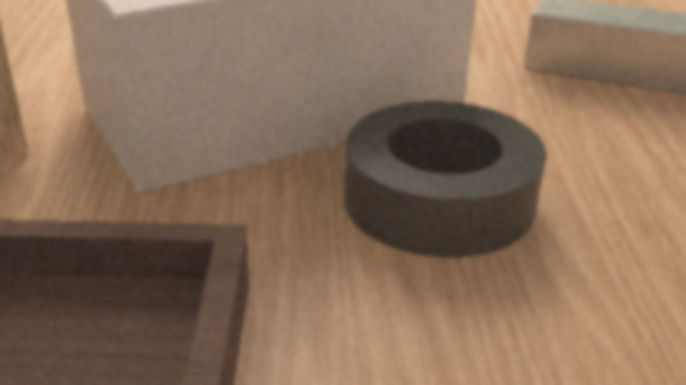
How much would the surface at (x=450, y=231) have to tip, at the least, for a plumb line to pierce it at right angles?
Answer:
roughly 90 degrees
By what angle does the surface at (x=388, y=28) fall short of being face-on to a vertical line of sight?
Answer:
roughly 90 degrees
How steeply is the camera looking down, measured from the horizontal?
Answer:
roughly 32 degrees
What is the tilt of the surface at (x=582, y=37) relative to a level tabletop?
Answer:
roughly 90 degrees
